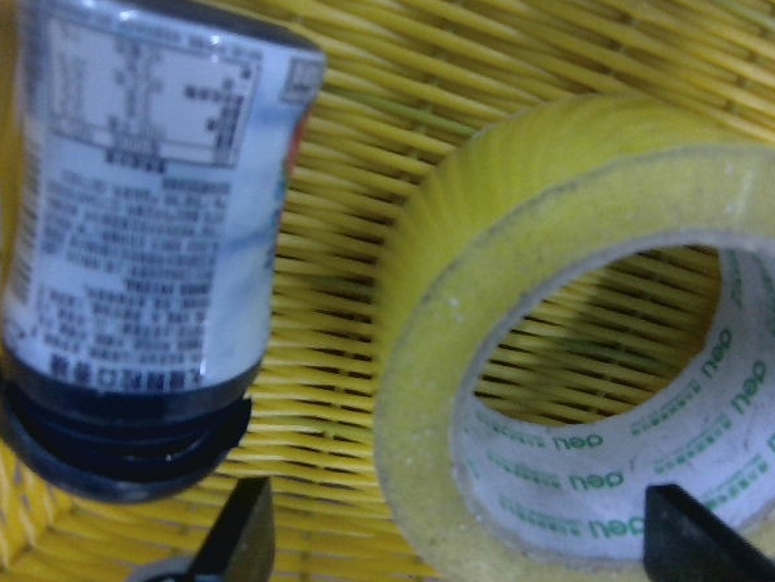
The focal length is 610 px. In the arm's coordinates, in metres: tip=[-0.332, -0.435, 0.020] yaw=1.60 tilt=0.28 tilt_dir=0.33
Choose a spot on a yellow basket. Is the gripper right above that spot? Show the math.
Yellow basket: at (442, 41)
Spot straight below the gripper: (444, 439)
Offset right in the picture: about -0.001 m
Offset up in the picture: about 0.109 m
Picture right, in the arm's axes = (cos(yaw), sin(yaw)) = (cos(1.60), sin(1.60)) = (-0.029, 1.000)
Picture up, in the arm's axes = (-sin(yaw), cos(yaw)) = (-1.000, -0.029)
Move = offset right * picture right + offset up * picture up = -0.001 * (-0.029, 1.000) + 0.109 * (-1.000, -0.029) = (-0.109, -0.004) m
New position = tip + move = (-0.332, -0.435) + (-0.109, -0.004) = (-0.441, -0.439) m
Length of the move = sqrt((-0.109)^2 + (-0.004)^2) = 0.109 m
Lined up (within 0.02 m)? 0.109 >= 0.02, so no
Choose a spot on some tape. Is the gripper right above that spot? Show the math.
Tape: at (583, 183)
Spot straight below the gripper: (444, 439)
Offset right in the picture: about 0.016 m
Offset up in the picture: about 0.089 m
Picture right, in the arm's axes = (cos(yaw), sin(yaw)) = (cos(1.60), sin(1.60)) = (-0.029, 1.000)
Picture up, in the arm's axes = (-sin(yaw), cos(yaw)) = (-1.000, -0.029)
Move = offset right * picture right + offset up * picture up = 0.016 * (-0.029, 1.000) + 0.089 * (-1.000, -0.029) = (-0.089, 0.013) m
New position = tip + move = (-0.332, -0.435) + (-0.089, 0.013) = (-0.421, -0.422) m
Length of the move = sqrt((-0.089)^2 + 0.013^2) = 0.090 m
Lined up (within 0.02 m)? 0.090 >= 0.02, so no
